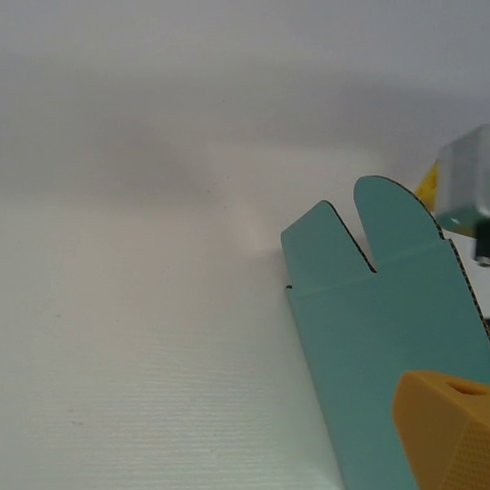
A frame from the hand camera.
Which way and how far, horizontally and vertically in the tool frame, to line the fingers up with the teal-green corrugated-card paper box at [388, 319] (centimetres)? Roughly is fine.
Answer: 10 cm right, then 5 cm down
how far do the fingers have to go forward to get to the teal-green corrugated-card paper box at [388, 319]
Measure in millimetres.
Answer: Around 93 mm
